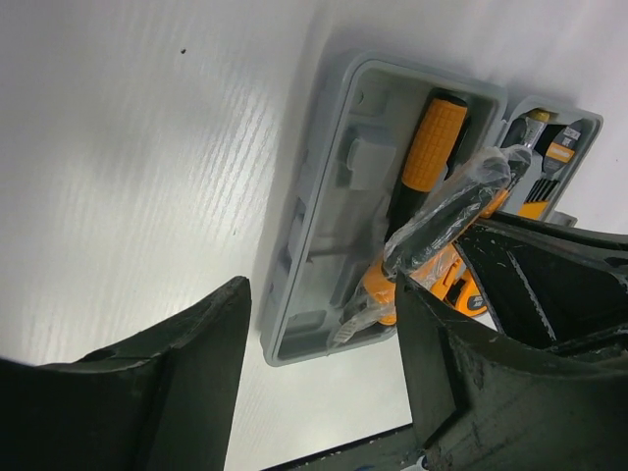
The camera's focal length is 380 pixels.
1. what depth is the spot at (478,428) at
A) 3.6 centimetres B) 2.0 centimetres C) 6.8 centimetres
C) 6.8 centimetres
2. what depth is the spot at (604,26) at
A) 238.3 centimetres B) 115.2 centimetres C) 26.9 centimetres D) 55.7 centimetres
C) 26.9 centimetres
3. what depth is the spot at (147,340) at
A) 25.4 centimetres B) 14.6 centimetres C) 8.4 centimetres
C) 8.4 centimetres
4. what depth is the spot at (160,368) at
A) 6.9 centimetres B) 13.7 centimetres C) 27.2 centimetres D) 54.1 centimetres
A) 6.9 centimetres
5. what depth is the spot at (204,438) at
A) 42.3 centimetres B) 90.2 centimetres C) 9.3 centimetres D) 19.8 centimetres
C) 9.3 centimetres
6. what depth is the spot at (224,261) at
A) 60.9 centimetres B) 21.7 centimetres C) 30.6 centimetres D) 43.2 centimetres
B) 21.7 centimetres
